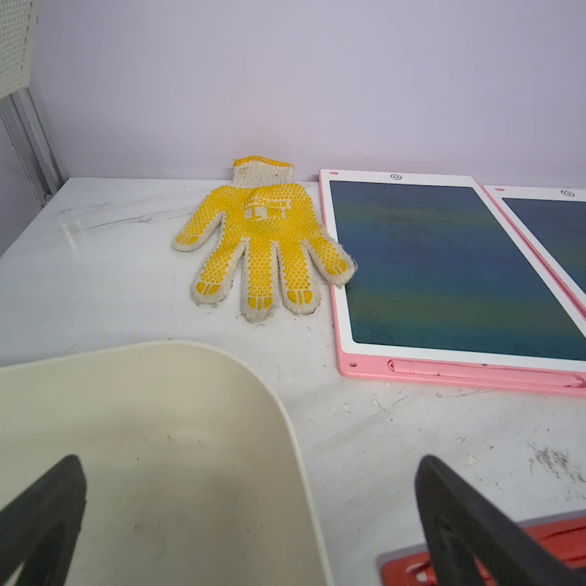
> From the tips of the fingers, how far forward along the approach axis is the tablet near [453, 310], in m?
Roughly 0.159 m.
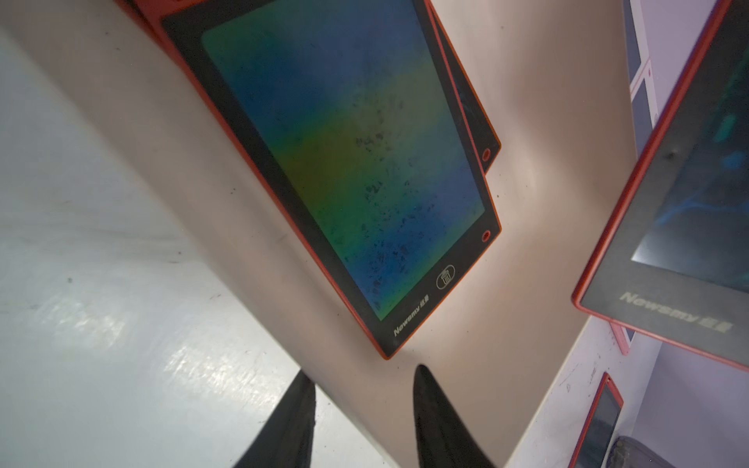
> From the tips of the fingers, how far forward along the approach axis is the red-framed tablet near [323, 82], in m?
Roughly 0.083 m.
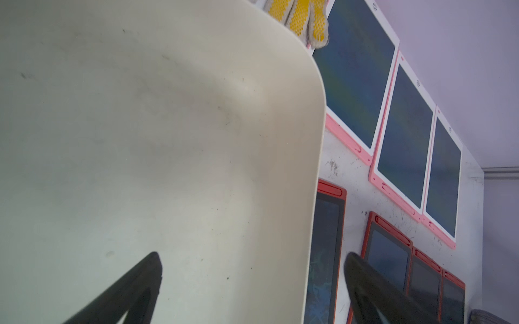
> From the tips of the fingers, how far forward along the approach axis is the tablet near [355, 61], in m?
Roughly 0.281 m.
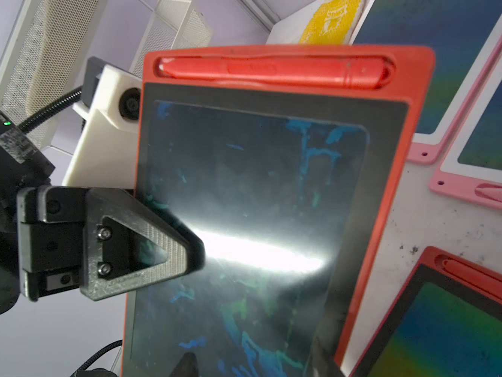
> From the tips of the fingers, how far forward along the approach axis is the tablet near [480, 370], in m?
Roughly 0.042 m.
